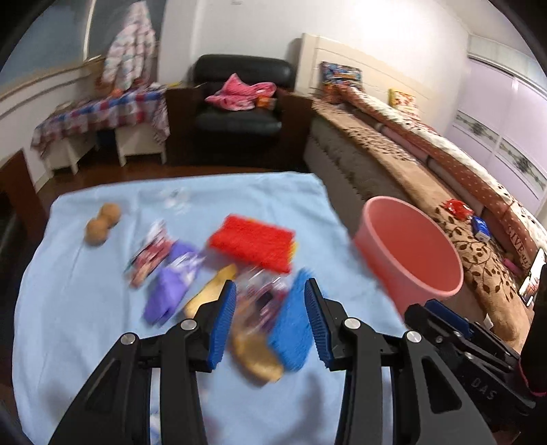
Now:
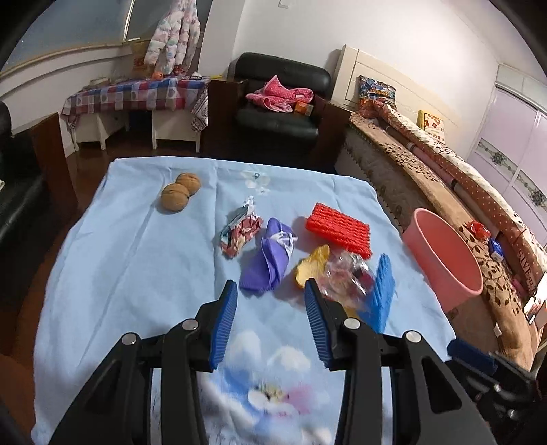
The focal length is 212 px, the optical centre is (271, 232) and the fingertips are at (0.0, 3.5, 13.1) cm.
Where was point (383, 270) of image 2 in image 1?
[294, 291]
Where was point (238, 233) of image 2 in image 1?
[140, 263]
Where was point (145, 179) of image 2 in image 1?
[77, 215]
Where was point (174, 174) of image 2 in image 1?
[100, 206]
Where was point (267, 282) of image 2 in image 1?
[159, 315]
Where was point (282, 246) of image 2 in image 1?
[178, 274]
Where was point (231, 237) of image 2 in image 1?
[136, 267]
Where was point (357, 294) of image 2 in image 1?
[256, 323]
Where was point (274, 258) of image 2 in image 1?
[163, 290]
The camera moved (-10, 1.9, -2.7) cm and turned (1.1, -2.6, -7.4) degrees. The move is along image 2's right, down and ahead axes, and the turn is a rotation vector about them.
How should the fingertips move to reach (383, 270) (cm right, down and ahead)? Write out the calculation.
In image 1: (294, 291)
Lens distortion: too large to triangulate
Depth by eye ~ 20.9 cm
Right of the camera ~ 12.5 cm
Down from the camera ~ 4.3 cm
Offset = (right, down, depth) - fingertips = (12.5, 4.3, 20.9) - (0.0, 3.5, 13.1) = (12.5, 0.8, 7.8) cm
Between the fingers? no
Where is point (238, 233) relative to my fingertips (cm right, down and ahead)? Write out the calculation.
In image 1: (140, 263)
Lens distortion: too large to triangulate
Depth by eye ~ 23.2 cm
Right of the camera = (x - centre x) * depth / focal length = (238 - 271) * 23.2 / 212 = -3.6 cm
Down from the camera = (y - centre y) * depth / focal length = (233 - 232) * 23.2 / 212 = 0.1 cm
Offset = (right, down, depth) - fingertips = (-3.6, 0.1, 23.2) - (0.0, 3.5, 13.1) = (-3.6, -3.4, 10.1) cm
Between the fingers? no
